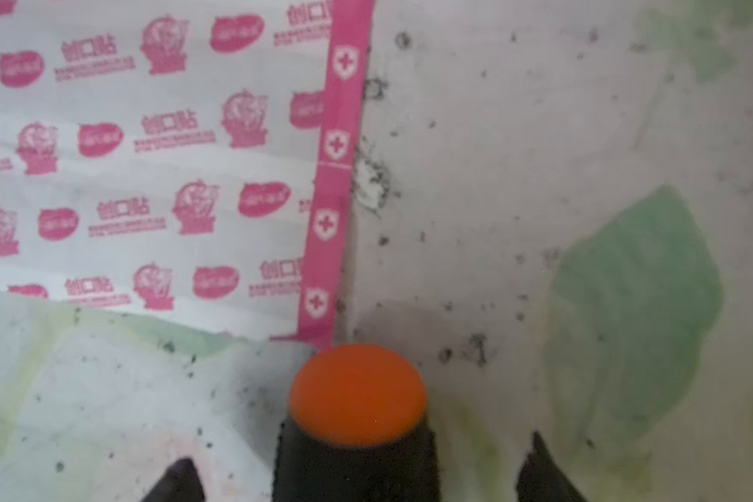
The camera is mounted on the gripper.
Starting above the pink patterned packet near (x=142, y=14), does the gripper need to move left in the image to reach the screwdriver near (x=357, y=500)? -> No
If one arm comes in from the left edge of the photo and another from the right, which arm is farther from the pink patterned packet near (x=142, y=14), right or left? -> Right
